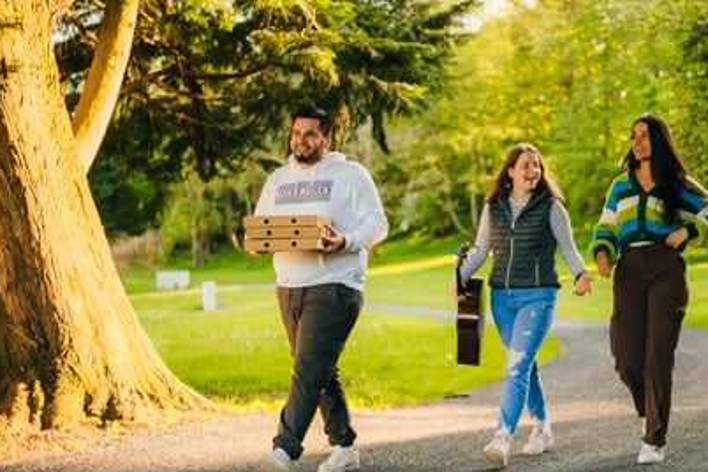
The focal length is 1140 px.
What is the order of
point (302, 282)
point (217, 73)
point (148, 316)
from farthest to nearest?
point (148, 316) > point (217, 73) > point (302, 282)

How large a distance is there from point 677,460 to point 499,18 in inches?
2137

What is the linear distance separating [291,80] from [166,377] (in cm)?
545

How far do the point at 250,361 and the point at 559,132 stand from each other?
35.9 metres

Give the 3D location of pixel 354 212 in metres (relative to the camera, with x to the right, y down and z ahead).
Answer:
(0.01, -0.15, 7.40)

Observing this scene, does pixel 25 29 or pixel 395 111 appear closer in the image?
pixel 25 29

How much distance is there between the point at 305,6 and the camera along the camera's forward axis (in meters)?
11.3

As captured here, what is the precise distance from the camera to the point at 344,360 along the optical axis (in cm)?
1775

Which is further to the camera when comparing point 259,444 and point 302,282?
point 259,444

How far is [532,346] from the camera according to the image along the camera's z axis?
751 cm

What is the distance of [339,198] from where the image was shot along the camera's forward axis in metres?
7.39

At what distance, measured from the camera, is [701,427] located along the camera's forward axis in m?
8.88

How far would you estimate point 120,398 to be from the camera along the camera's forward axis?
996cm

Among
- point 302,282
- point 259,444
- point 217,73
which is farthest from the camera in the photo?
point 217,73

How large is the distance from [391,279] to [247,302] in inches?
617

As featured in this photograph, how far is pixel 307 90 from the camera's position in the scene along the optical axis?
14.9 m

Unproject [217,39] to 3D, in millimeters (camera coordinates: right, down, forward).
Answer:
(-1565, -2279, 13515)

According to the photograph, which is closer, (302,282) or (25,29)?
(302,282)

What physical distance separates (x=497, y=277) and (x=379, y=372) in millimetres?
8648

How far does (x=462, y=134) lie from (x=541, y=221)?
4861 cm

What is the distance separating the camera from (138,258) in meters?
68.1

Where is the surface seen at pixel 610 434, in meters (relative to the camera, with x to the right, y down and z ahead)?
(2.02, 1.57, 8.82)

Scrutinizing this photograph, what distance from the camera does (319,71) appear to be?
13091 millimetres
